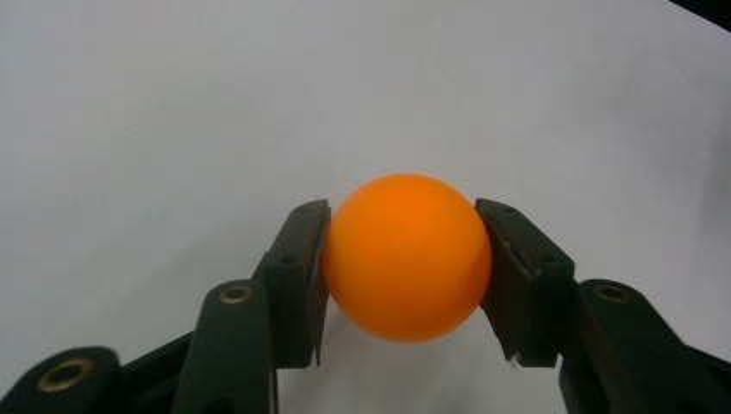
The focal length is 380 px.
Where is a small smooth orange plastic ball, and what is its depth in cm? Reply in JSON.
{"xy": [407, 256], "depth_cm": 6.8}
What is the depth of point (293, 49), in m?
0.195
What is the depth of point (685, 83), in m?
0.252
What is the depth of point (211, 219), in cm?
14.1
